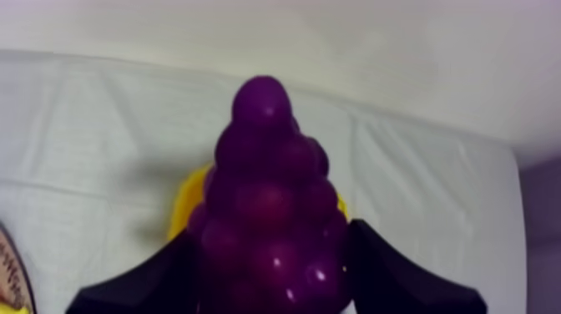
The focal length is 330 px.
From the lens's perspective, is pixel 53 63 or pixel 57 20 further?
pixel 53 63

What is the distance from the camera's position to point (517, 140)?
0.588 m

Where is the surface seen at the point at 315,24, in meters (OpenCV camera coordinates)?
(0.031, -0.157, 0.360)

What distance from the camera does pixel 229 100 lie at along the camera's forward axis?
437 mm

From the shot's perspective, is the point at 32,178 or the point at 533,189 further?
the point at 533,189

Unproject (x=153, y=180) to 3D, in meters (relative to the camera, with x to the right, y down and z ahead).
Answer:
(-0.169, 0.028, 0.377)

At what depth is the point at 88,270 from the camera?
1.047 ft

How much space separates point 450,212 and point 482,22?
32.2cm

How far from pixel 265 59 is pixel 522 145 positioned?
61.0 centimetres

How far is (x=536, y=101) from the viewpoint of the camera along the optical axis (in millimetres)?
446

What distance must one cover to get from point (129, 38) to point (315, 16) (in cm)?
24.4

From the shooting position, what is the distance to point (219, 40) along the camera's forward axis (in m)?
0.386

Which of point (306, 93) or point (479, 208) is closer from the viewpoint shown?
point (306, 93)

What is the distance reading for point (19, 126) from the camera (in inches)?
13.02

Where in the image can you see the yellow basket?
[187,202]

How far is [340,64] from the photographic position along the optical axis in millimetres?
421

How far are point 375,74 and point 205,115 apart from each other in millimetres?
239

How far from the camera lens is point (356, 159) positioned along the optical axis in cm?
47.4
